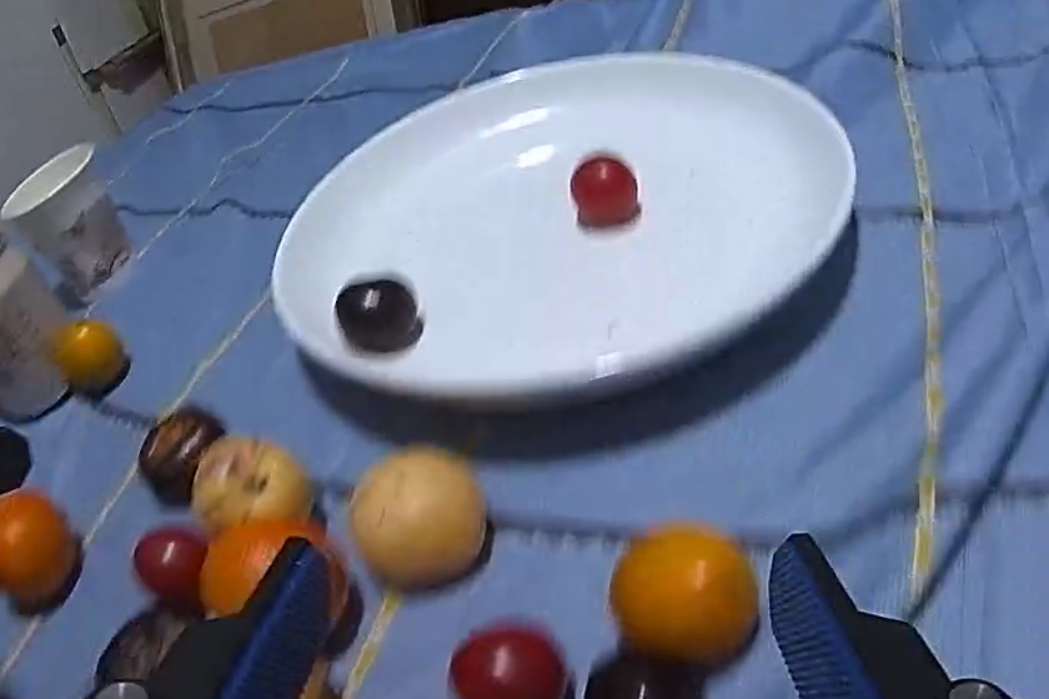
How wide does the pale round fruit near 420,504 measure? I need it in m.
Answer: 0.041 metres
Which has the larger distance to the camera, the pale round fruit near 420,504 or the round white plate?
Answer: the round white plate
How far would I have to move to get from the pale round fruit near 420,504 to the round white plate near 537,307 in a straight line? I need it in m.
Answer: 0.114 metres
